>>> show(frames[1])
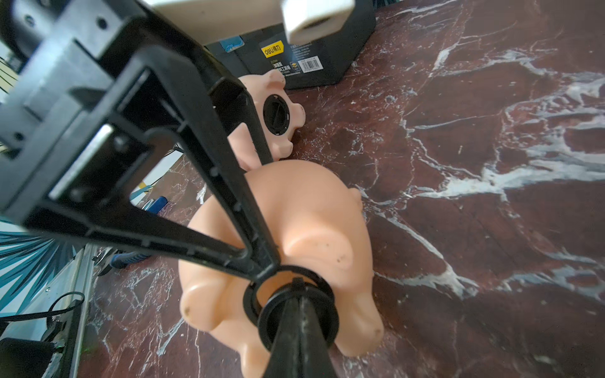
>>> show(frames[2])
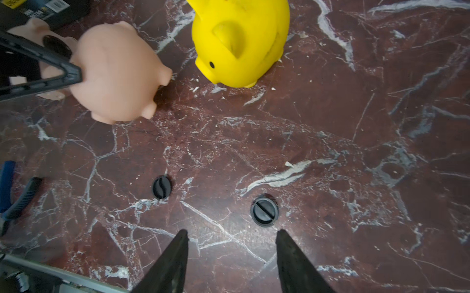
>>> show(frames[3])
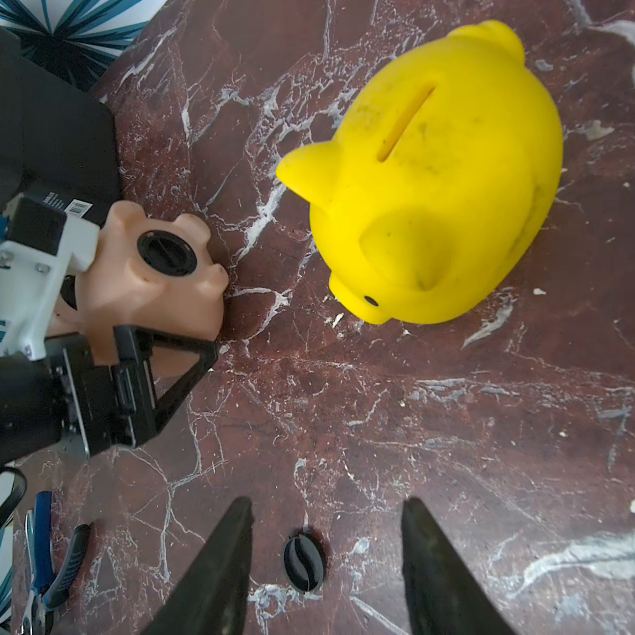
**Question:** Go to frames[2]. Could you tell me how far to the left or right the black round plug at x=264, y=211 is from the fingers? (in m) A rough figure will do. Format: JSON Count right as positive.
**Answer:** {"right_m": 0.04}

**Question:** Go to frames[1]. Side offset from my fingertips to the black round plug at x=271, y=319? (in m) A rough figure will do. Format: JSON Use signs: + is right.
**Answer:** {"right_m": -0.01}

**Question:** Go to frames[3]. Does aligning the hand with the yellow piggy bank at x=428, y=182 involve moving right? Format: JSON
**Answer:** {"estimate": true}

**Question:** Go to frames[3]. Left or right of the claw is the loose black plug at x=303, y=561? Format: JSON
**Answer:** {"estimate": "left"}

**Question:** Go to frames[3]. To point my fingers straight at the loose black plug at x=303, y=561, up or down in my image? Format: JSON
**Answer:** {"estimate": "down"}

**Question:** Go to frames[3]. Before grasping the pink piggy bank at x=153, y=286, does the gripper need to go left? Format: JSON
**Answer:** {"estimate": true}

